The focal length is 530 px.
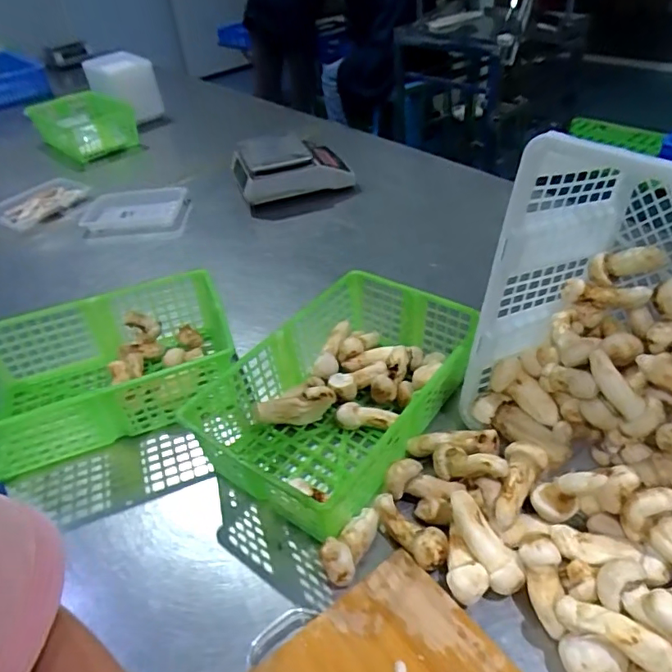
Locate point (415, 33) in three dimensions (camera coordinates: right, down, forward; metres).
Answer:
(0.332, -1.270, 2.238)

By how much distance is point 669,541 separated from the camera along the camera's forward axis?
1.485ft

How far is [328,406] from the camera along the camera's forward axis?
2.177 feet

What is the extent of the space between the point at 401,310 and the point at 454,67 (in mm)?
2121

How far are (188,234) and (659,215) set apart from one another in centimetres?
81.1

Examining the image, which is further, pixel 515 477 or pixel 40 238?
pixel 40 238

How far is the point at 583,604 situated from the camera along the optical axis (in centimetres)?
43.7

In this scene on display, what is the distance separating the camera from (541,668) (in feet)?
1.508

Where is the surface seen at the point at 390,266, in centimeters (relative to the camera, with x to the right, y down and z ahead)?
(10.3, -13.1, 100.8)

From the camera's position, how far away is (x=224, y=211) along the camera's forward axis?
3.644 feet

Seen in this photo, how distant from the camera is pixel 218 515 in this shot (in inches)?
23.33

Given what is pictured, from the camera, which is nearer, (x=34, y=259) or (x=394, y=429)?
(x=394, y=429)

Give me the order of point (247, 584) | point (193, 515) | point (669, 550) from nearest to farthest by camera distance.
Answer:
1. point (669, 550)
2. point (247, 584)
3. point (193, 515)

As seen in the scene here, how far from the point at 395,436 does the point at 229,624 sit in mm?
241

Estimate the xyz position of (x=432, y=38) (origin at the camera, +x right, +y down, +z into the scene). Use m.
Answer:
(0.414, -1.276, 2.292)

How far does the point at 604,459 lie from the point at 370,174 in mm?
820

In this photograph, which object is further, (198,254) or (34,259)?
(34,259)

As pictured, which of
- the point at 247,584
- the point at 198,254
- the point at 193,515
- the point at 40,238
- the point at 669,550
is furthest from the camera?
the point at 40,238

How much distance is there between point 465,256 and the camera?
3.433 feet

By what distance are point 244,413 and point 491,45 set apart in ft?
7.589

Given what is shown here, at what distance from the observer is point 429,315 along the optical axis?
714 mm

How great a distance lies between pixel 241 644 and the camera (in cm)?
48.7

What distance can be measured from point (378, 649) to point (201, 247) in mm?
776
